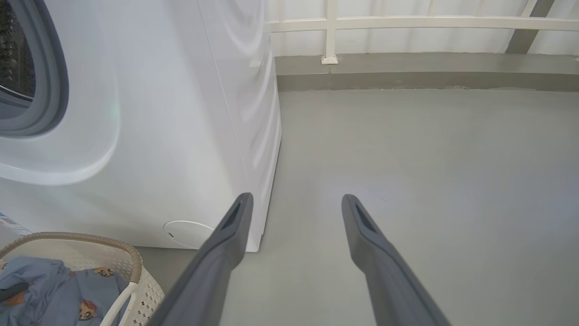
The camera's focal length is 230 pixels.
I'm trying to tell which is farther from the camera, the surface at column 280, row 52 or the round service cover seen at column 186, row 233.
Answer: the surface at column 280, row 52
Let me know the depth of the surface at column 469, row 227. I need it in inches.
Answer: roughly 17.8in
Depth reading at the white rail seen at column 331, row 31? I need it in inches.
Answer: roughly 33.1in
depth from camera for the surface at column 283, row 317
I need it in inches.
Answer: roughly 14.2in
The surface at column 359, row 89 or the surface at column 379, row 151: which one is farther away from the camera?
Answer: the surface at column 359, row 89
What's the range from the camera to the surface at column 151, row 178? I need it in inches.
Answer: roughly 11.6in
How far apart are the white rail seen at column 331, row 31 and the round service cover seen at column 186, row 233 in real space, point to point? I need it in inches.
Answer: roughly 33.0in
